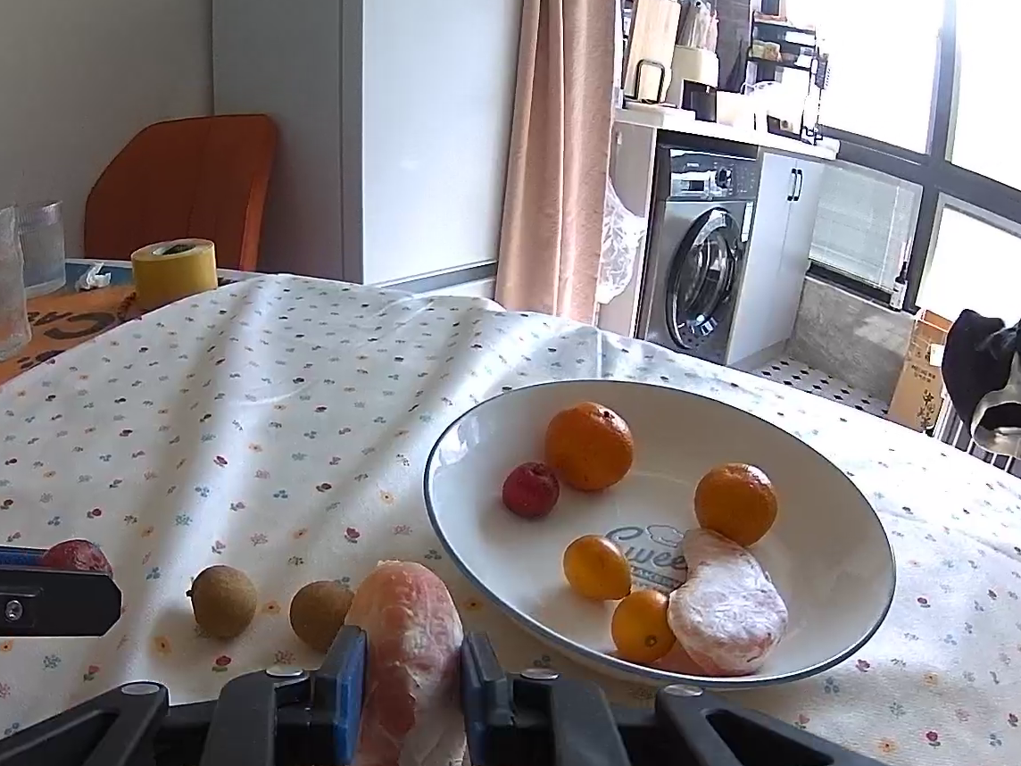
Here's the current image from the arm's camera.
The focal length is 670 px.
Q1. After rotating the image 180 degrees, does the red fruit @ (530, 492) appear to the left of the yellow tape roll?
A1. yes

Q2. Does reaching the yellow tape roll with the camera take a longer move than reaching the red fruit @ (530, 492)?
A2. yes

Q3. If a depth cutoff kept only the closer of the yellow tape roll and the small brown fruit @ (321, 604), would the yellow tape roll be kept?
A3. no

Q4. Going sideways from the left border of the picture to the red fruit @ (530, 492), would the path cross the yellow tape roll's horizontal position?
A4. yes

